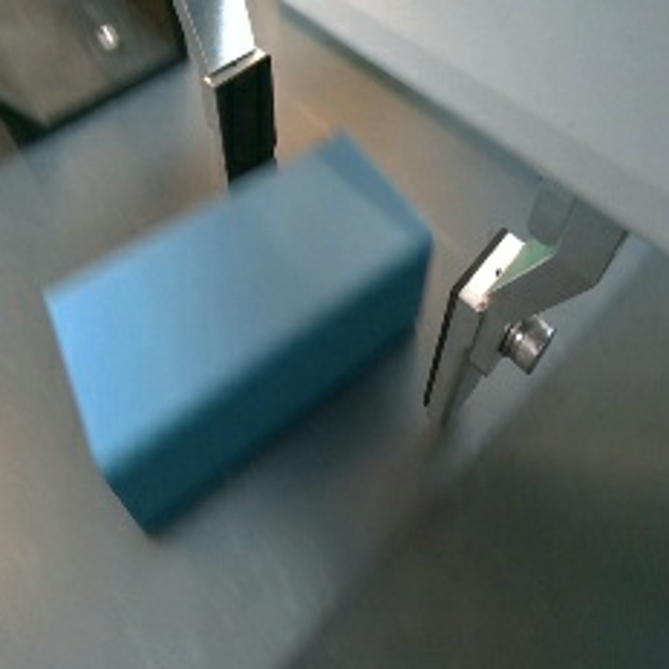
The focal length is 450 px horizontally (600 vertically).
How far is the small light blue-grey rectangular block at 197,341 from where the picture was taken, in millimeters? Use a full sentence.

Along the camera's viewing axis, the small light blue-grey rectangular block at 197,341 is 115 mm out.

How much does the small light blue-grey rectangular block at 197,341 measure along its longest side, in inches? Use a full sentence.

The physical length of the small light blue-grey rectangular block at 197,341 comes to roughly 3.9 in.

